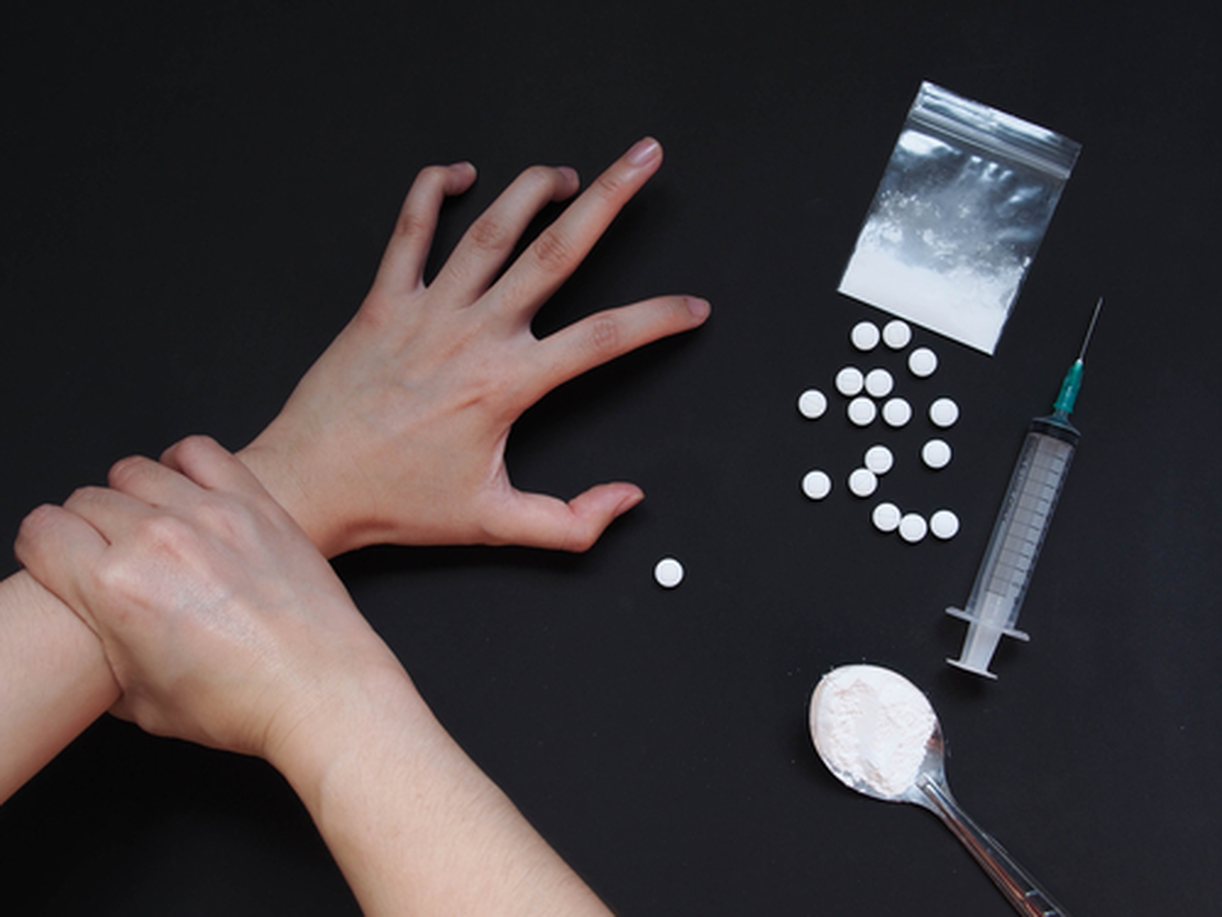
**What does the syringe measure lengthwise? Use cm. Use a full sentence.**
Judging from the image, the syringe is about 13.0 cm long.

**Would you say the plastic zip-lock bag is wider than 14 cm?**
no

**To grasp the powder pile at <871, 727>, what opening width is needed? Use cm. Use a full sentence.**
The real-world width of the powder pile at <871, 727> is close to 3.9 cm.

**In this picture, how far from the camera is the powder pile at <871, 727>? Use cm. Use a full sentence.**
In this image, the depth of the powder pile at <871, 727> is roughly 38.5 cm.

